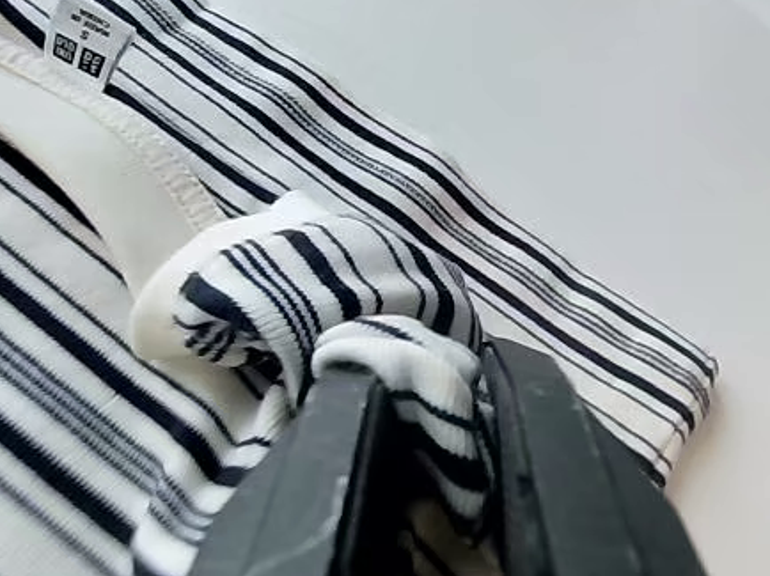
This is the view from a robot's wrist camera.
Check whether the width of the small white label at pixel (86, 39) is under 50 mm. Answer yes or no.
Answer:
yes
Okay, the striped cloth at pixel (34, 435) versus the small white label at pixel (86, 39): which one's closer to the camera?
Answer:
striped cloth
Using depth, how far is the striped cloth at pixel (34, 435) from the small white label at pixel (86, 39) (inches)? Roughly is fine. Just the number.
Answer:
5
